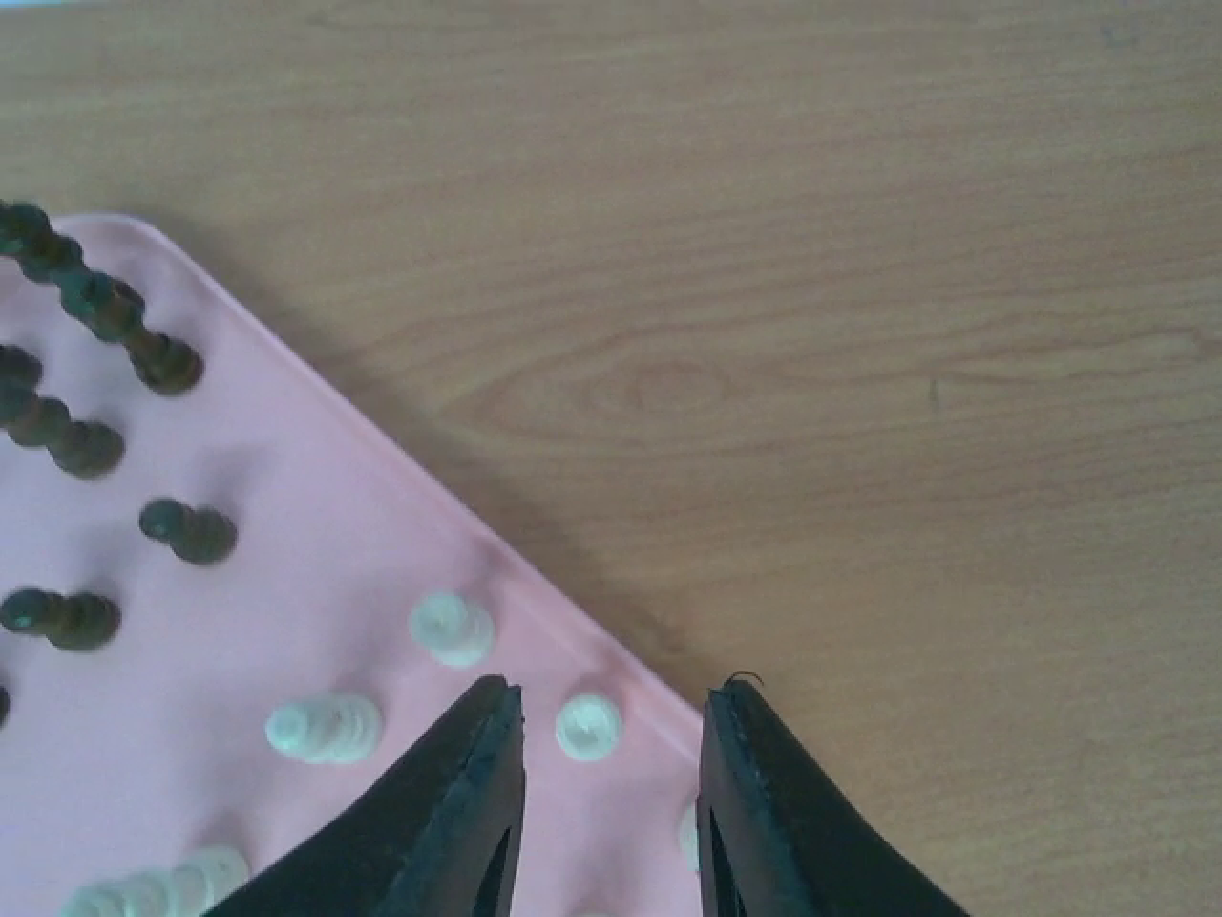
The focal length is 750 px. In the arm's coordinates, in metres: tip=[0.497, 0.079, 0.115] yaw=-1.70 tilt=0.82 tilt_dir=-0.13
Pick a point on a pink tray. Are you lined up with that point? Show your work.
Pink tray: pixel (138, 759)
Where the gripper would land if it went straight down: (621, 734)
Error right in the picture ≈ -0.123 m
Error up in the picture ≈ -0.007 m
Picture right, in the arm's axes = (cos(yaw), sin(yaw)) = (cos(-1.70), sin(-1.70)) = (-0.129, -0.992)
Picture up, in the arm's axes = (-sin(yaw), cos(yaw)) = (0.992, -0.129)
Move = error right · picture right + error up · picture up = -0.123 · (-0.129, -0.992) + (-0.007) · (0.992, -0.129) = (0.009, 0.123) m
Goal = tip + move = (0.497, 0.079) + (0.009, 0.123) = (0.506, 0.202) m
Distance to move = √(0.009² + 0.123²) = 0.123 m
Lined up (within 0.02 m)? 0.123 ≥ 0.02, so no
